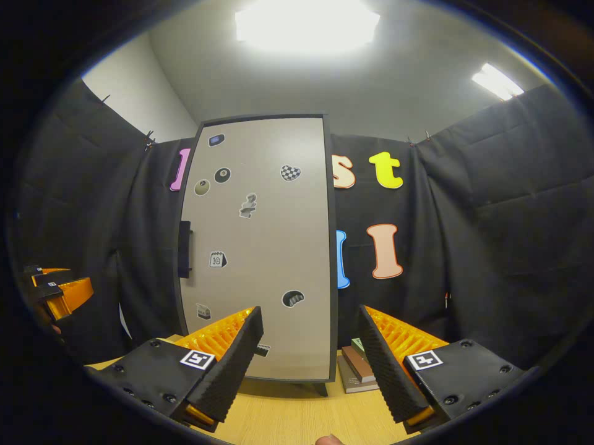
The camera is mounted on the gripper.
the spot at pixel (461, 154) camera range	0.655 m.
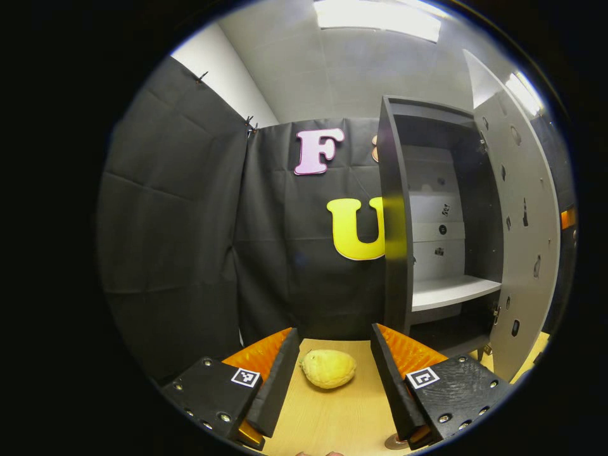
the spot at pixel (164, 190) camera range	0.625 m.
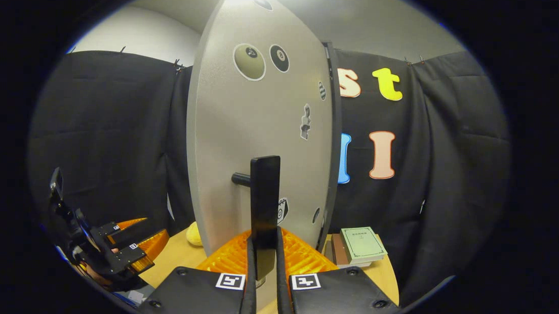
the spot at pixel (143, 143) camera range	0.610 m.
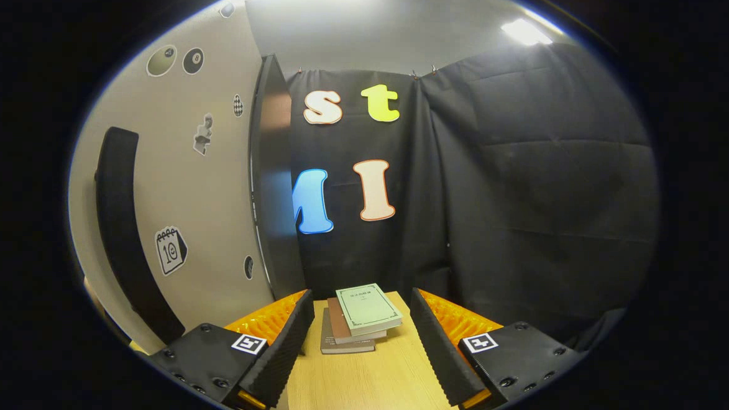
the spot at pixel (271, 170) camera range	0.391 m.
